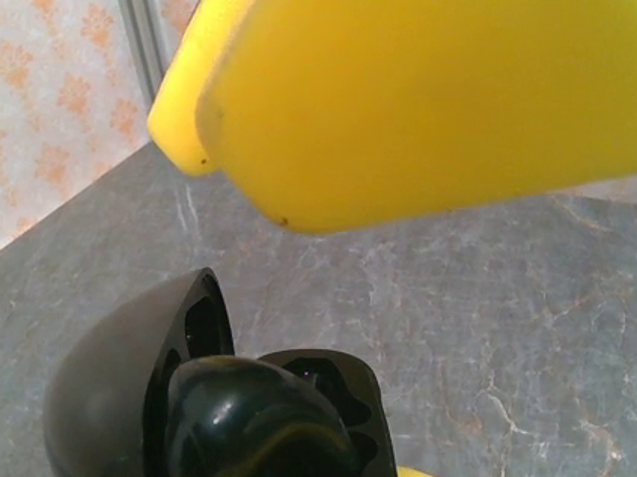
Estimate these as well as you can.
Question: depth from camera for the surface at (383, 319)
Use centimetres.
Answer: Looks like 51.4 centimetres.

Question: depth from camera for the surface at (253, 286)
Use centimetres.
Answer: Looks like 56.3 centimetres.

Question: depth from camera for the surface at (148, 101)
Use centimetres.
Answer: Looks like 86.4 centimetres.

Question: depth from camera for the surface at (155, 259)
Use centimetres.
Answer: Looks like 61.3 centimetres.

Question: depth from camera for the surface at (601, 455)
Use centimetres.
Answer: Looks like 39.0 centimetres.

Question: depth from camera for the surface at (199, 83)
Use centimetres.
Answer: Looks like 12.0 centimetres.

